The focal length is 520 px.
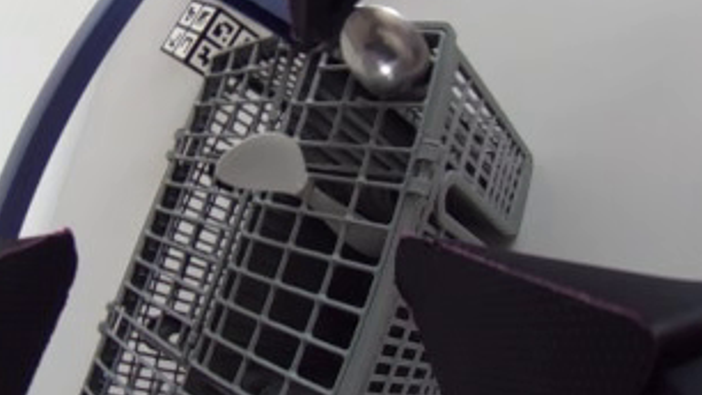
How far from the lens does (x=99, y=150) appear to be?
59.2 cm

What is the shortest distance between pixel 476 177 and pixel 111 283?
0.40 m

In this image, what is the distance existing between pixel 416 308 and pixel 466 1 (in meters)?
0.29

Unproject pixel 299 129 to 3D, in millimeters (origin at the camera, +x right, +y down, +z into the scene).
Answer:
(-21, -27, 209)

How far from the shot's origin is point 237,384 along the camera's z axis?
0.18 meters

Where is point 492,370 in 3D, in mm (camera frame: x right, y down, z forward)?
(23, 28, 79)

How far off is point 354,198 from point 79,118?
627 mm

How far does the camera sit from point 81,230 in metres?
0.55

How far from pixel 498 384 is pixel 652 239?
193 millimetres

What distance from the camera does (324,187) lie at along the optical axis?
19.7cm

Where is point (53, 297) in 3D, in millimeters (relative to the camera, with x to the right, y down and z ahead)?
(-56, 22, 89)

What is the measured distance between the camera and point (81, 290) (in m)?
0.50

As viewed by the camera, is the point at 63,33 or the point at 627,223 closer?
the point at 627,223

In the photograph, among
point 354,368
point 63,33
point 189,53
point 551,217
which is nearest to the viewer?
point 354,368

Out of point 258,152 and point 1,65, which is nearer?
point 258,152

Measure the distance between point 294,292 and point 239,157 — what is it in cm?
5.2

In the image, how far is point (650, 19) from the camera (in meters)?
0.25

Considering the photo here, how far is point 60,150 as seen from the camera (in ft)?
2.09

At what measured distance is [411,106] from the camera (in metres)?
0.18

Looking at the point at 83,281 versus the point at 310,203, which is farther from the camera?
the point at 83,281

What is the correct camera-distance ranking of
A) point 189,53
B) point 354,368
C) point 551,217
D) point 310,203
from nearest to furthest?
point 354,368
point 310,203
point 551,217
point 189,53

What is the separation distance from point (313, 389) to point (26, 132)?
0.401 ft

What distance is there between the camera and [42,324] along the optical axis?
8.4 centimetres
